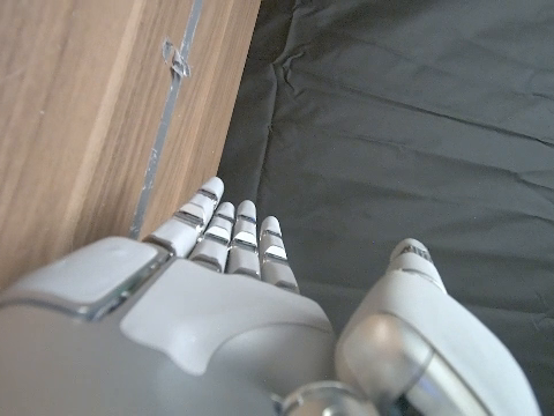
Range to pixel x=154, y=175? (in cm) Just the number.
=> 23.9
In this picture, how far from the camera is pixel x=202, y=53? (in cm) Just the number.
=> 29.0
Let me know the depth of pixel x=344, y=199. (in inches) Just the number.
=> 20.5
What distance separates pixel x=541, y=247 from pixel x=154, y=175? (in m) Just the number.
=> 0.774
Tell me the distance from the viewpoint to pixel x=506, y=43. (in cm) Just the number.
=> 58.4
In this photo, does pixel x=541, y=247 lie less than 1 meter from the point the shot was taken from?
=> yep
